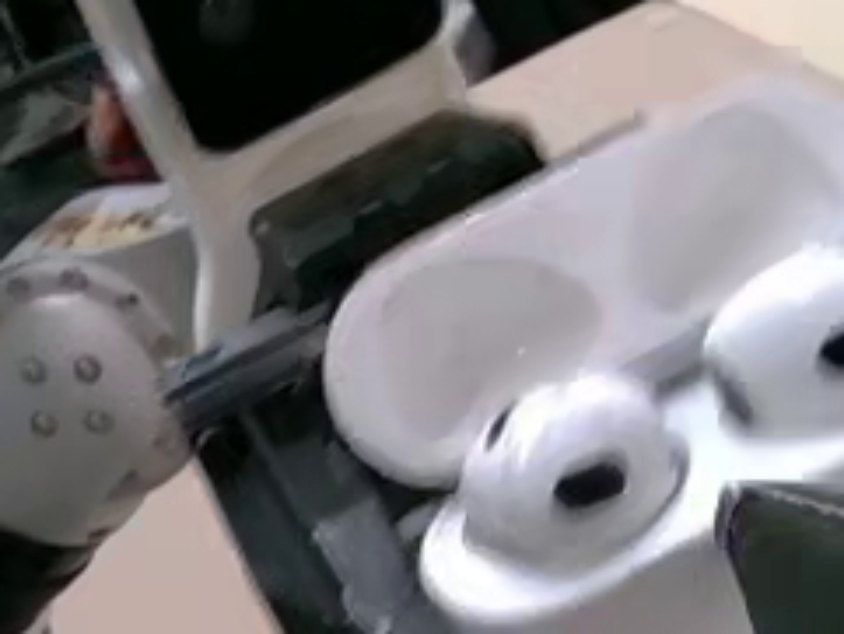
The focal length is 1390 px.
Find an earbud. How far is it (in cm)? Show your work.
Location: (572, 471)
Edge pixels: (468, 514), (668, 429)
Apparent size = sqrt((668 - 468)**2 + (514 - 429)**2) = 217 px
Real size ~ 1.8 cm
Depth = focal length * real size / apparent size = 1390 * 1.8 / 217 = 11.5 cm
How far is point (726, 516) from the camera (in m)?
0.111
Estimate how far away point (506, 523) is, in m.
0.117
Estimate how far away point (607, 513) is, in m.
0.116
